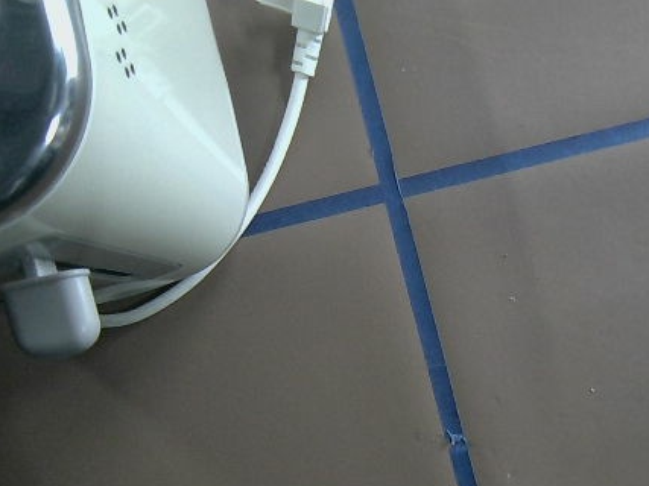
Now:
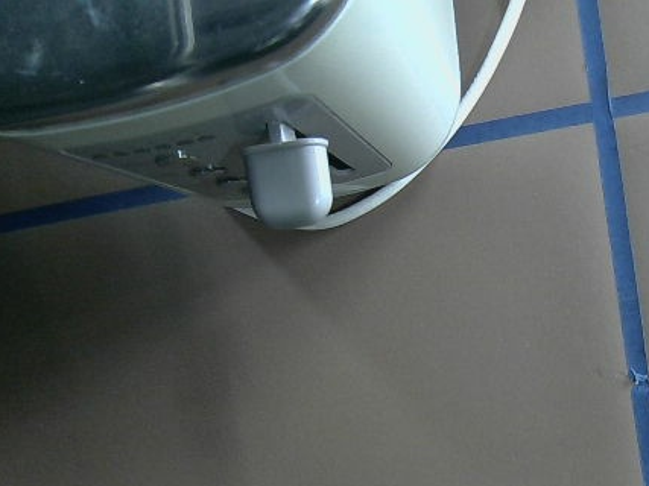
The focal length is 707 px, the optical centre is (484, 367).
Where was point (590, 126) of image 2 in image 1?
[382, 207]
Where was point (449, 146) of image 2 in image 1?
[246, 234]
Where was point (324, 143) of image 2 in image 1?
[85, 272]
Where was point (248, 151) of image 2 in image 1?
[5, 288]
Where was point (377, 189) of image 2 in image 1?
[176, 282]
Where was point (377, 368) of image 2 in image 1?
[197, 457]
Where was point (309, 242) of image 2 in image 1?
[112, 338]
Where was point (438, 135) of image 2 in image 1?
[229, 230]
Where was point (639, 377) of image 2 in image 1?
[454, 437]
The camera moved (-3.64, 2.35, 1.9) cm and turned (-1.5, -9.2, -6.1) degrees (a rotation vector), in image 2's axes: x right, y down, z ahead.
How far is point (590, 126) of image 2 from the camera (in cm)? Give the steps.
Match in image 1: (382, 207)
Lens distortion: small
With the camera's turn undone = (382, 207) rotated by (1.5, 9.2, 6.1) degrees = (514, 185)
Parallax in x = 514 - 590 = -76 px
Pixels from centre = 514 - 484 = 30 px
Depth = (focal length * move right - pixels from centre * move ahead) / parallax = (707 * (-3.64) - 30 * 1.9) / (-76) = (-2573.48 - 57) / (-76) = -2630.48 / (-76) = 34.6 cm
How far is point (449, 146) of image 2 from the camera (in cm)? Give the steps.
Match in image 1: (246, 234)
Lens distortion: small
With the camera's turn undone = (246, 234) rotated by (1.5, 9.2, 6.1) degrees = (381, 202)
Parallax in x = 381 - 449 = -68 px
Pixels from centre = 381 - 484 = -103 px
Depth = (focal length * move right - pixels from centre * move ahead) / parallax = (707 * (-3.64) - (-103) * 1.9) / (-68) = (-2573.48 - (-195.7)) / (-68) = -2377.78 / (-68) = 35.0 cm
